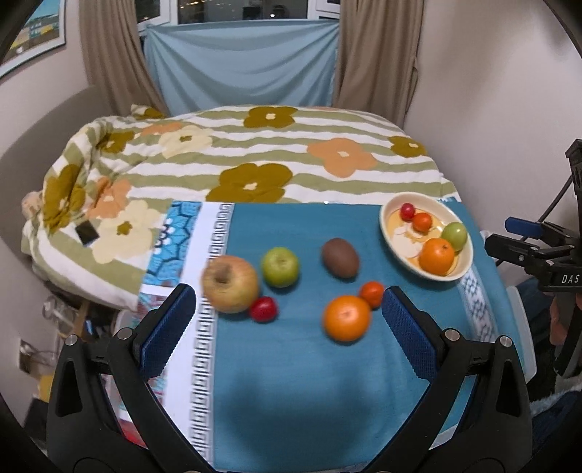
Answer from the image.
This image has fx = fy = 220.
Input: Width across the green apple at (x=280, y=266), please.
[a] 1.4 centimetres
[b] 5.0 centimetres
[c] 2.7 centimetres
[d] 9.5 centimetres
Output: [b] 5.0 centimetres
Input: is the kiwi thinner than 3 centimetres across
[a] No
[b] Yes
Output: [a] No
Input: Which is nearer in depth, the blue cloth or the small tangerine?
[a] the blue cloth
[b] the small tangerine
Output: [a] the blue cloth
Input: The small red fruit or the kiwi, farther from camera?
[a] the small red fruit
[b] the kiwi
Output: [b] the kiwi
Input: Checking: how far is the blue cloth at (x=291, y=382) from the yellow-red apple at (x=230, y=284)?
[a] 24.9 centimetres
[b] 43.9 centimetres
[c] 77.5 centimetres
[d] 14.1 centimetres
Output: [d] 14.1 centimetres
